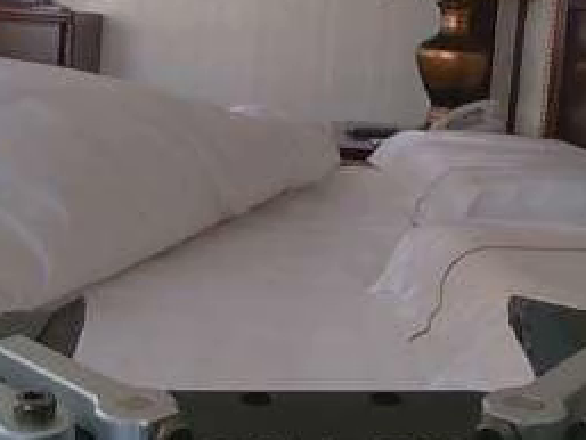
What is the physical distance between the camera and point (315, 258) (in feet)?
3.985

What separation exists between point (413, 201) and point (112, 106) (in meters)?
0.676

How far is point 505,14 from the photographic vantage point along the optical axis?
2.792m

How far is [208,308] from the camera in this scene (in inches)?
38.37

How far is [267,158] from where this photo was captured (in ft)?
4.503

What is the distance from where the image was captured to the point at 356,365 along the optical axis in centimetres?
85.4

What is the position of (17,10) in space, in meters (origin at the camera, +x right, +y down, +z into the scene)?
(-1.059, -0.801, 3.309)

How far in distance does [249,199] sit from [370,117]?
100.89 inches

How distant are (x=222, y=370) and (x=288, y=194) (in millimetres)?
831

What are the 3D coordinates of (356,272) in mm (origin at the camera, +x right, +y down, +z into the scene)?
(80, 65, 1168)

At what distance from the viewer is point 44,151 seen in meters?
0.895

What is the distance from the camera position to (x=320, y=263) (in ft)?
3.907

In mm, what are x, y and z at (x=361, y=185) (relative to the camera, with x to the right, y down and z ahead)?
(132, -69, 1762)

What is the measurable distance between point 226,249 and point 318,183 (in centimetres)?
56.0

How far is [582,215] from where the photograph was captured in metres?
1.267

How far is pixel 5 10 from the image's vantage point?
331.0 cm

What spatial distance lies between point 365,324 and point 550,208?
0.440 meters
